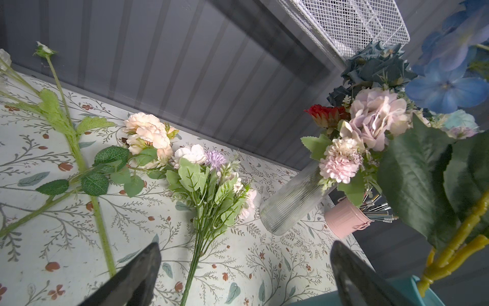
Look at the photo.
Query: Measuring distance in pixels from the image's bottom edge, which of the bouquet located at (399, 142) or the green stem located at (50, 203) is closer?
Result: the green stem
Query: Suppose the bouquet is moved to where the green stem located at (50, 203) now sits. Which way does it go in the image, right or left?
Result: left
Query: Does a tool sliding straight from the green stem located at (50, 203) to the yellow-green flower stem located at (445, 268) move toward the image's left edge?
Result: no
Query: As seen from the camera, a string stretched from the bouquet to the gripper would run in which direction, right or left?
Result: left
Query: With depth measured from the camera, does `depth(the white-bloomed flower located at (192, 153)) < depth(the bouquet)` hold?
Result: no
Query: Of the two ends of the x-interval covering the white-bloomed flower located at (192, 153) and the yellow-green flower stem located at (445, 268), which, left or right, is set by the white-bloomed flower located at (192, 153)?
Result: left
